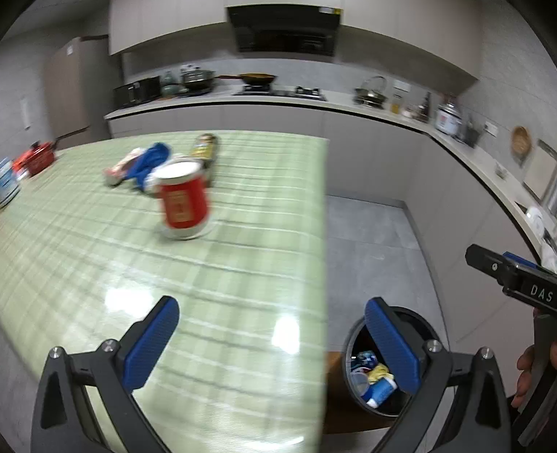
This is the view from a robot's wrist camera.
(1) Camera distance of the surface at (190, 350)? In centimeters, please. A rough figure will do.
Solution: 15
(2) Camera distance of the surface at (338, 286)? In centimeters, please. A rough figure will do.
Solution: 124
(3) Camera distance of the surface at (154, 105)? In centimeters, please. A rough figure will do.
Solution: 153
